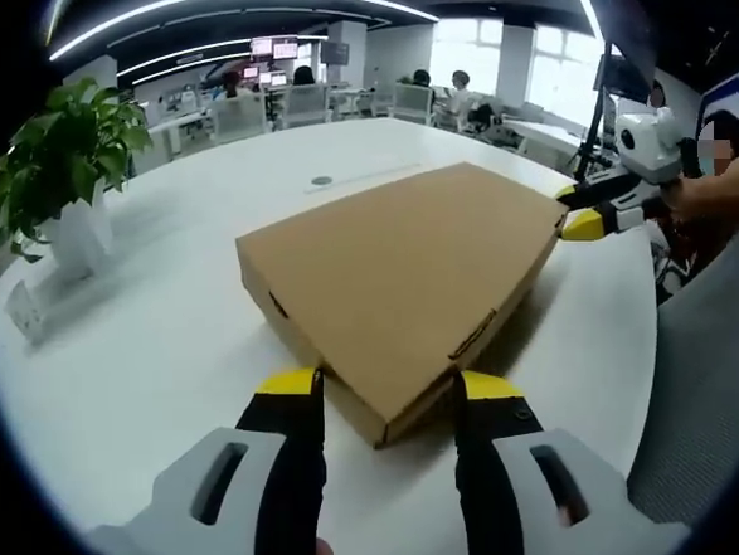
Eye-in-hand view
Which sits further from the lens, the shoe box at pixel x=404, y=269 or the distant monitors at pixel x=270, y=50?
the distant monitors

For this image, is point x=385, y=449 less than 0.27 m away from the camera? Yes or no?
yes

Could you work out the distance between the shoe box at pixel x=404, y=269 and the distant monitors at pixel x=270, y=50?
approx. 357 cm

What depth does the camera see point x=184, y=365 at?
approx. 19 cm

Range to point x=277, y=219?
approx. 37 cm

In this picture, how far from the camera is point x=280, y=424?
approx. 7 cm

